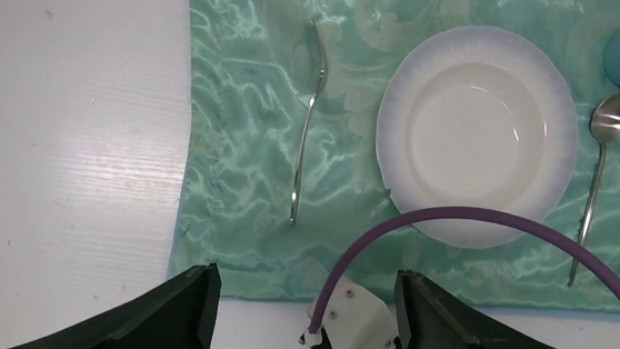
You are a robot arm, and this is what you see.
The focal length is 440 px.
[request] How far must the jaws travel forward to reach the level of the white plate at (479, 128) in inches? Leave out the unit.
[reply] 11.0
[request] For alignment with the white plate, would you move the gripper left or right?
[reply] right
